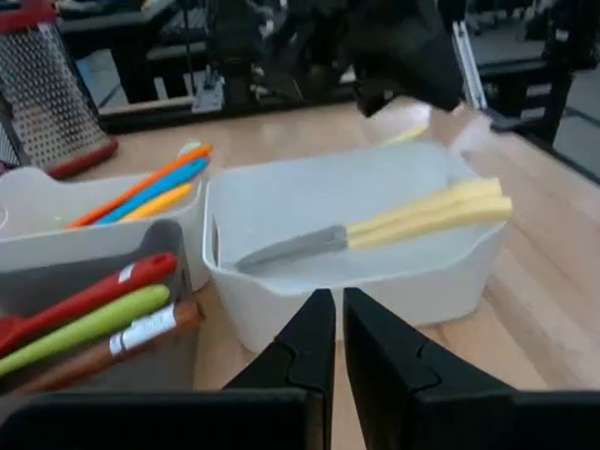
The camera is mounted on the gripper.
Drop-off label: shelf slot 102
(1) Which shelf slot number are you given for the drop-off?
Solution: 102
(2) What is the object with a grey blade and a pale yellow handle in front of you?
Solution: It looks like a knife.
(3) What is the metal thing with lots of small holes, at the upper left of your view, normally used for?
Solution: Grating food
(4) Would you say the spot at pixel [504, 125] or the spot at pixel [580, 345] is farther from the camera?
Solution: The spot at pixel [504, 125].
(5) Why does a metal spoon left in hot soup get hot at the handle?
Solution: Metal conducts heat well, so heat travels from the soup up through the spoon.
(6) How far would I have to move to get from the spot at pixel [580, 345] to the white tray @ [444, 283] in a straight line in inches?
Solution: 3.8 inches.
(7) Say the depth of the white tray @ [444, 283]. (Unit: inches)
Solution: 10.2 inches.
(8) depth from camera for the spot at pixel [599, 125]
(Unit: inches)
Solution: 106.9 inches.
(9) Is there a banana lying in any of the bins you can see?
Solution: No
